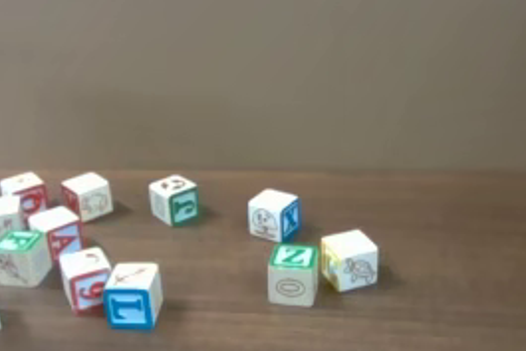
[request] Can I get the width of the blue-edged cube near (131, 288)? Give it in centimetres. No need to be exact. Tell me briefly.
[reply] Edge to edge, the blue-edged cube near (131, 288) spans 4 centimeters.
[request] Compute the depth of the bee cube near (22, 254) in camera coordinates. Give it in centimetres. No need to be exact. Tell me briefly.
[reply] In camera coordinates, the bee cube near (22, 254) has a depth of 45 centimeters.
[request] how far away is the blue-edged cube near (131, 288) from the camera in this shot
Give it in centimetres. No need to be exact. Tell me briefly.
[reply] The distance between the lens and the blue-edged cube near (131, 288) is 41 centimeters.
